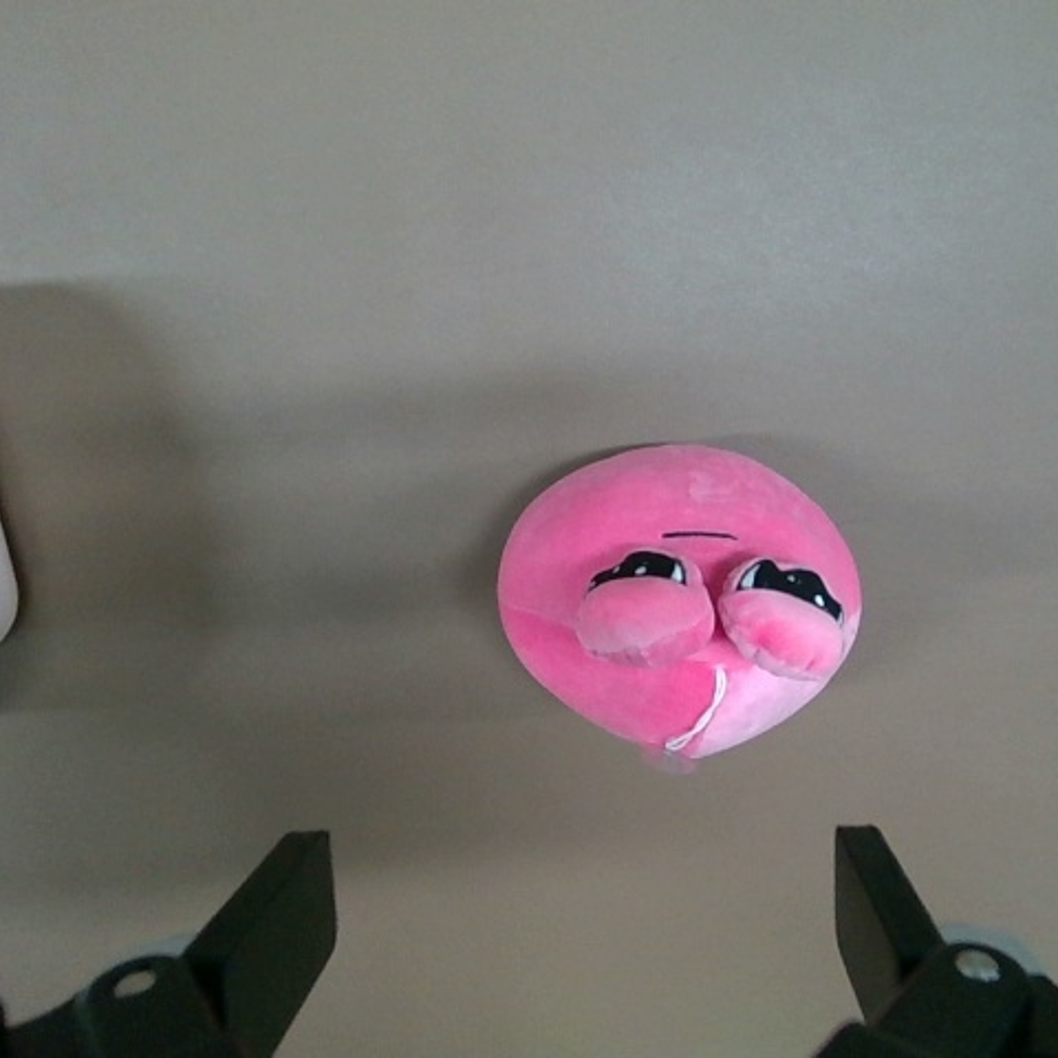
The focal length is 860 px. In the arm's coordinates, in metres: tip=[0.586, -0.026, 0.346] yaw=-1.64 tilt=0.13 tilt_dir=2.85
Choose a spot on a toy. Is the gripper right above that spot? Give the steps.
Toy: at (679, 598)
Going straight down, the gripper lands at: (621, 571)
Offset right in the image ≈ 0.023 m
Offset up in the image ≈ -0.006 m
Image right, in the arm's axes = (cos(yaw), sin(yaw)) = (cos(-1.64), sin(-1.64)) = (-0.069, -0.998)
Image up, in the arm's axes = (-sin(yaw), cos(yaw)) = (0.998, -0.069)
Move = offset right × image right + offset up × image up = 0.023 × (-0.069, -0.998) + (-0.006) × (0.998, -0.069) = (-0.008, -0.023) m
Goal = tip + move = (0.586, -0.026) + (-0.008, -0.023) = (0.578, -0.049) m
Distance to move = √((-0.008)² + (-0.023)²) = 0.024 m
Lined up (within 0.02 m)? 0.024 ≥ 0.02, so no
